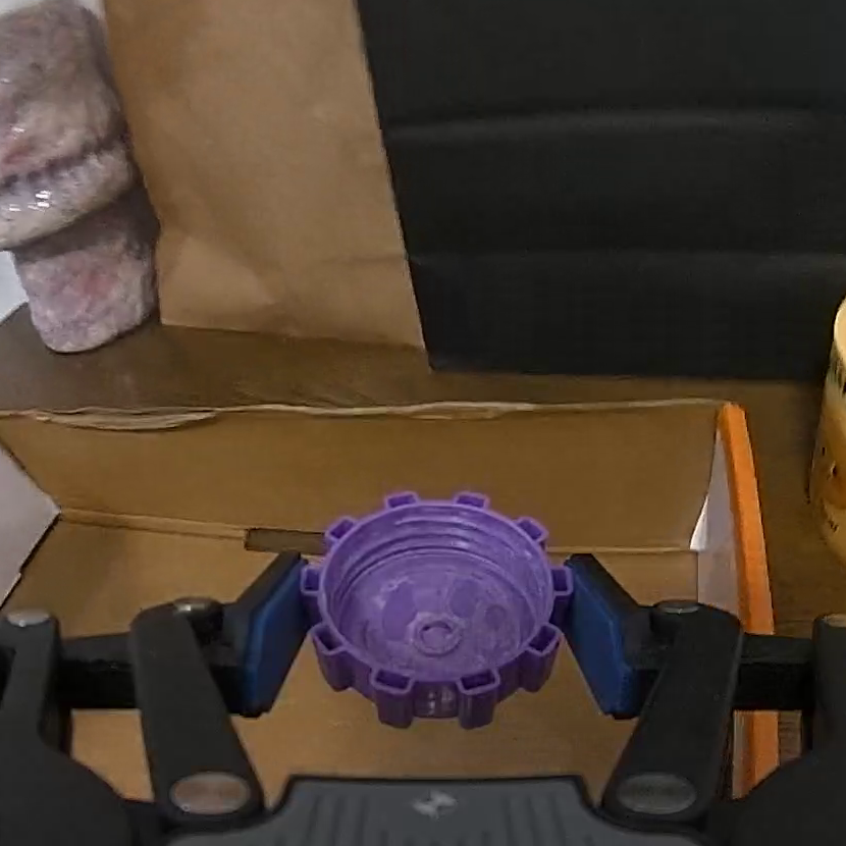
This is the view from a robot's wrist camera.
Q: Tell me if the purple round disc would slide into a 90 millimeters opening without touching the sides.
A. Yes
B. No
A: A.
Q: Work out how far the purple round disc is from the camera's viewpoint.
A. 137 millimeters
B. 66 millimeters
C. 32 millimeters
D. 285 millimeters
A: A.
